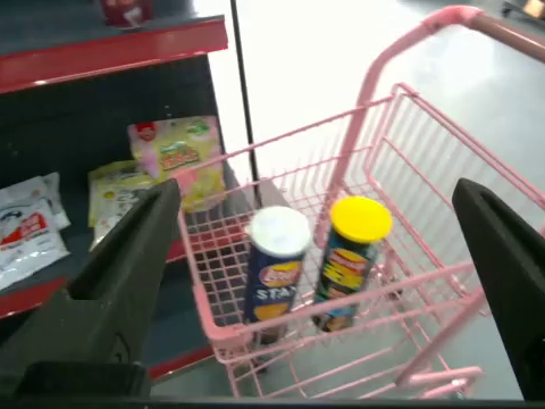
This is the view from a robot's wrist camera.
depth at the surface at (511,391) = 41 in.
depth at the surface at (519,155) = 72 in.
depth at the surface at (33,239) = 29 in.
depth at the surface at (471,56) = 95 in.
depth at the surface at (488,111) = 81 in.
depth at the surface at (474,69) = 91 in.
